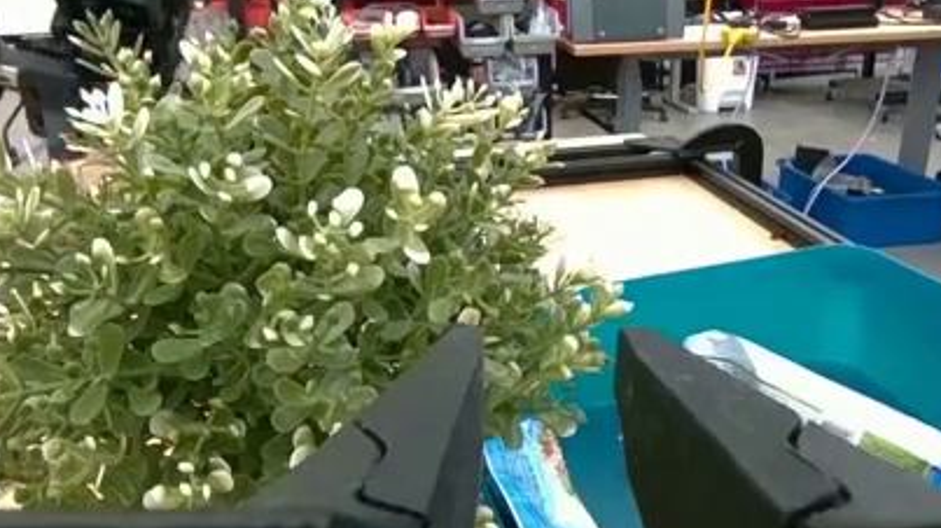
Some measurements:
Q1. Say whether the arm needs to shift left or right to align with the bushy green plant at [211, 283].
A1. left

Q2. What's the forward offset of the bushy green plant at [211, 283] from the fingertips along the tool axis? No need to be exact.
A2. approximately 2 in

